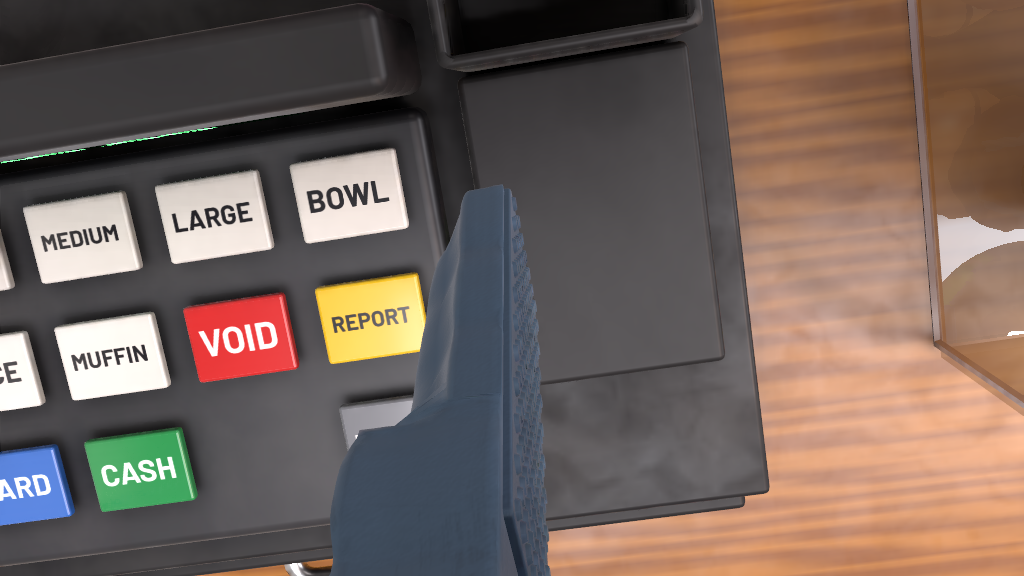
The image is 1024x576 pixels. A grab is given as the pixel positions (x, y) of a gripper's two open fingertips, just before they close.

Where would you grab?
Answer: [[67, 175], [110, 293]]

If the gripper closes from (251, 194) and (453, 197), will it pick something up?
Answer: No

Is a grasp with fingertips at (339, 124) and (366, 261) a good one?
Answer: Yes

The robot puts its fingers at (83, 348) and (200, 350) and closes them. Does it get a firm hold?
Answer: No

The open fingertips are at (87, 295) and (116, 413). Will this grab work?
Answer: Yes

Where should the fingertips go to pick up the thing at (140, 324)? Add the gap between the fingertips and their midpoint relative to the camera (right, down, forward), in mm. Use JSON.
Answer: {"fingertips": [[111, 297], [131, 407]], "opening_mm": 48, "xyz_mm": [-162, 27, 400]}

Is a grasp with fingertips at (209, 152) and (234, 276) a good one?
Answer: Yes

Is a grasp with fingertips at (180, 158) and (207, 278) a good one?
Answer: Yes

